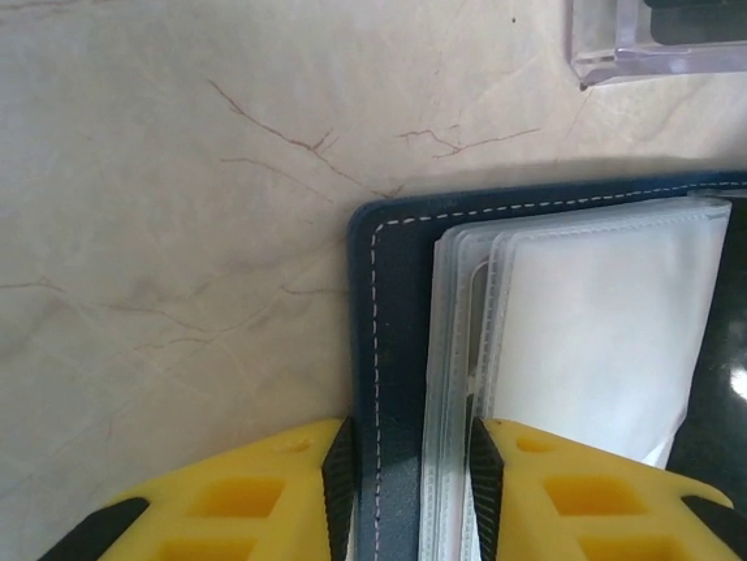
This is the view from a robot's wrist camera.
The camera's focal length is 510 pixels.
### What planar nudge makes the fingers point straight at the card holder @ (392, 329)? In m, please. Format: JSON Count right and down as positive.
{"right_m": -0.004, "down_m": -0.024}

